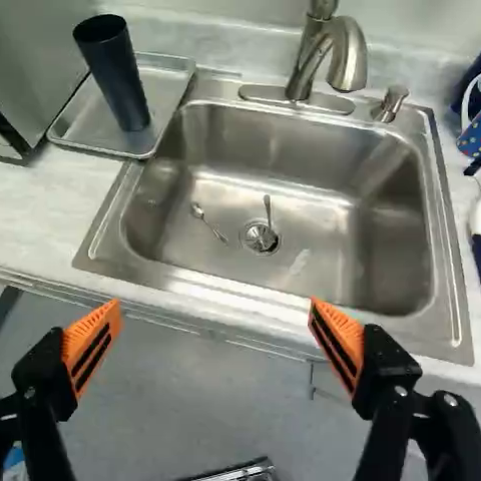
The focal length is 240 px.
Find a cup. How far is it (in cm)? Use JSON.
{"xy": [106, 52], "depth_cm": 37.3}
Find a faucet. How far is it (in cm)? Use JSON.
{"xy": [347, 45], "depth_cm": 29.7}
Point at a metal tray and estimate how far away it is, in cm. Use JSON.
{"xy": [86, 125], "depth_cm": 53.0}
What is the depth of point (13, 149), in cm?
43.1
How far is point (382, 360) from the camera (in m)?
0.111
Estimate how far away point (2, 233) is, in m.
0.427
